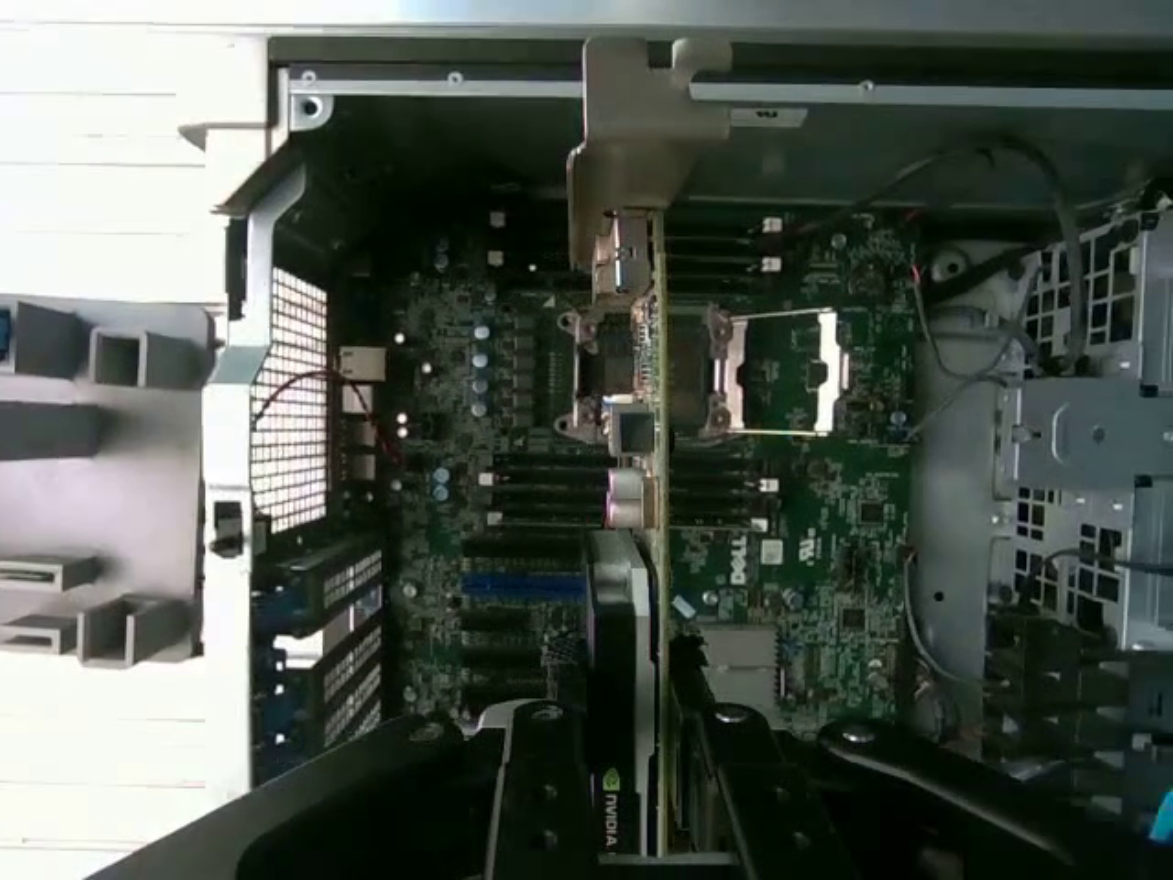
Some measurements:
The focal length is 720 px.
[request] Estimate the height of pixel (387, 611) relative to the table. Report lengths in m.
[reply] 0.016
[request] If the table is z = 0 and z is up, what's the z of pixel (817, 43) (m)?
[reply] 0.158
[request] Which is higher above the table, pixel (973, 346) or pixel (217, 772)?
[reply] pixel (217, 772)
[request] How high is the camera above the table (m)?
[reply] 0.409
